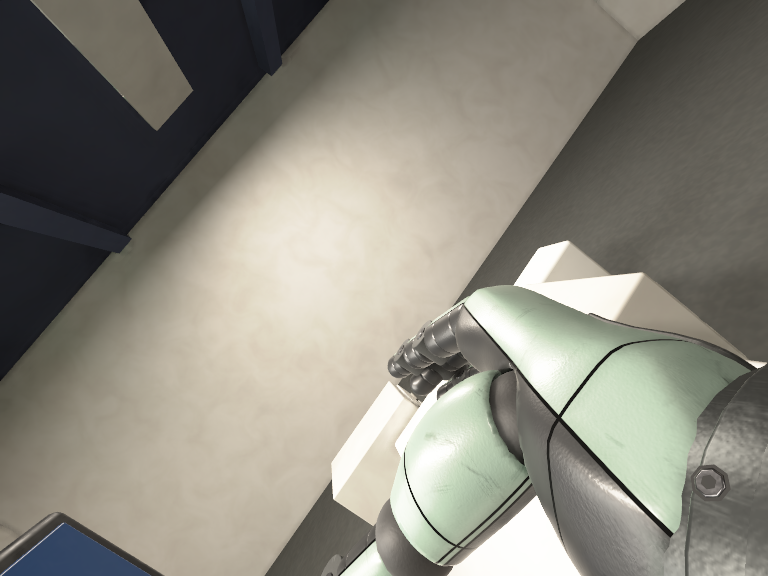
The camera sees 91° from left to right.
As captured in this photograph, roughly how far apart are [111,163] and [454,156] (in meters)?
3.341

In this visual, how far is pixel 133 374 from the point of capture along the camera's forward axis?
3.778 meters

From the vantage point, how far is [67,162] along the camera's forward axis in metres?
2.632

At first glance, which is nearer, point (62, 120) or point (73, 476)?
point (62, 120)

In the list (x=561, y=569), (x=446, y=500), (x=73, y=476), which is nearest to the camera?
(x=446, y=500)

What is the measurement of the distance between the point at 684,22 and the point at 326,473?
587.3 centimetres

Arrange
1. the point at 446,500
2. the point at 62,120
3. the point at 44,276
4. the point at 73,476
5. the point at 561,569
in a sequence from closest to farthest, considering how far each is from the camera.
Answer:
the point at 446,500 → the point at 561,569 → the point at 62,120 → the point at 44,276 → the point at 73,476

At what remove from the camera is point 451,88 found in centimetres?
445.0

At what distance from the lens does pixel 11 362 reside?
11.666 feet

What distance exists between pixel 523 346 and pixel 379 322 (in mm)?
4118

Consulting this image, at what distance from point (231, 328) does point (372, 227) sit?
184.5 centimetres

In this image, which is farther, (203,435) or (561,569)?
(203,435)

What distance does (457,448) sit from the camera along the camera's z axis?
8.4 cm

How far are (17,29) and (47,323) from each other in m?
2.797

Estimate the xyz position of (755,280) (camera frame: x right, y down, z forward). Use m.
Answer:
(1.325, -0.027, 1.353)

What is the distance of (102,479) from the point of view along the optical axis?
3.691m

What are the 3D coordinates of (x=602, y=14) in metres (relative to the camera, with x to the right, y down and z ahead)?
(2.776, -3.475, 4.818)

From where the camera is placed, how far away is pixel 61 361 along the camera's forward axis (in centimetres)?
368.4

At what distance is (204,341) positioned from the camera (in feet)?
12.781

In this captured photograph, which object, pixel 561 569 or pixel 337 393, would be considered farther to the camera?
pixel 337 393

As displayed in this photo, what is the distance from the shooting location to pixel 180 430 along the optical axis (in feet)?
12.536

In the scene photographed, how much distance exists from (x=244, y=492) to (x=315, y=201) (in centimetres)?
312.6

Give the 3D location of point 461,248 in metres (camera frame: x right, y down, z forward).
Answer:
(0.894, -0.456, 4.377)
